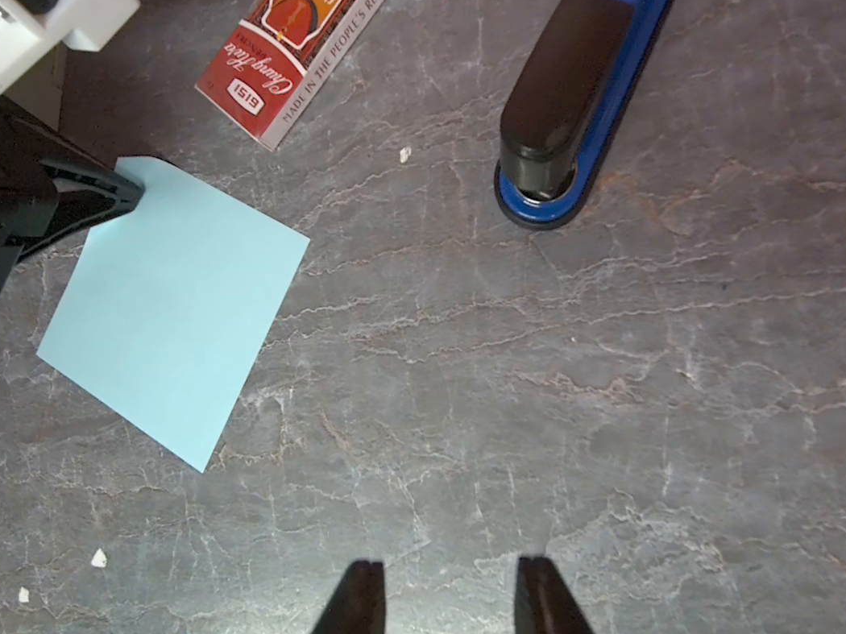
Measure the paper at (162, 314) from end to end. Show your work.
Real size ≈ 11.9 cm
Edge pixels: (117, 412), (219, 191)
Size in the image = √((219 - 117)² + (412 - 191)²) = 243 px
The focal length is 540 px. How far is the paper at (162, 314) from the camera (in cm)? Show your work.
Depth = focal length · real size / size in the image = 540 · 11.9 / 243 = 26.4 cm
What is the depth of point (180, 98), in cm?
29.3
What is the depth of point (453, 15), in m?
0.264
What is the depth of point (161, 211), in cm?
28.8
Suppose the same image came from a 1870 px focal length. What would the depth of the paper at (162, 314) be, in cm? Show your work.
Depth = focal length · real size / size in the image = 1870 · 11.9 / 243 = 91.6 cm
